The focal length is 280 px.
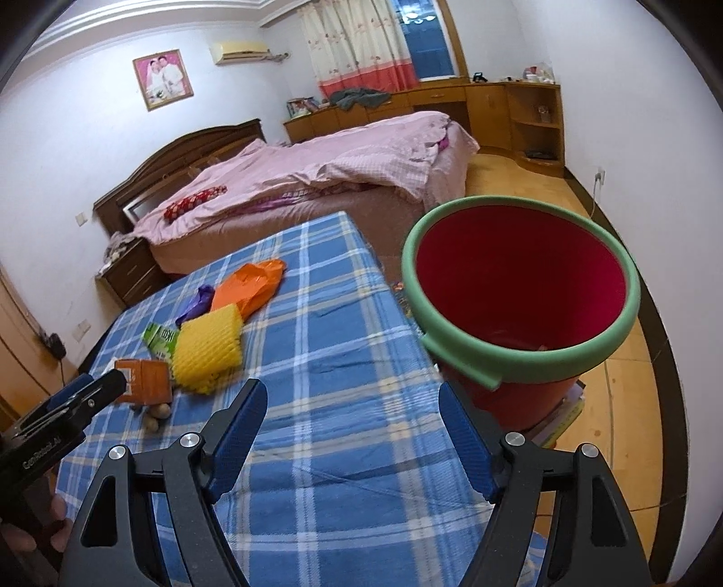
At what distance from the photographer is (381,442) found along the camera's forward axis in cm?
16.2

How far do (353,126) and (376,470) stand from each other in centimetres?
343.1

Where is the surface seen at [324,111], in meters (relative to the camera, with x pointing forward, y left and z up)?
(2.755, 0.373, 2.394)

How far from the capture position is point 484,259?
0.343m

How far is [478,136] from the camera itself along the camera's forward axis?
2264 mm

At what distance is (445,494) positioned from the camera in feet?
0.410

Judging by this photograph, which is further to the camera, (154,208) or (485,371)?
(154,208)

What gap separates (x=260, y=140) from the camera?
2.571 m

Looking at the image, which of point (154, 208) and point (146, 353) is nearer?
point (146, 353)

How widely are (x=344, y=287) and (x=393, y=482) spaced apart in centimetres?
20.2

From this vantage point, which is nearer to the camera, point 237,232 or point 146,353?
point 146,353

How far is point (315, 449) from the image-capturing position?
170 mm

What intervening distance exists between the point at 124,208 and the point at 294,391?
2314 millimetres

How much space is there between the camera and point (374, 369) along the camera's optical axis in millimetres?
207

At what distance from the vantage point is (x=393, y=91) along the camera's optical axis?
2.487m

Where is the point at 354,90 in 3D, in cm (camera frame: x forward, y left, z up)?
(255.5, 0.7, 256.7)
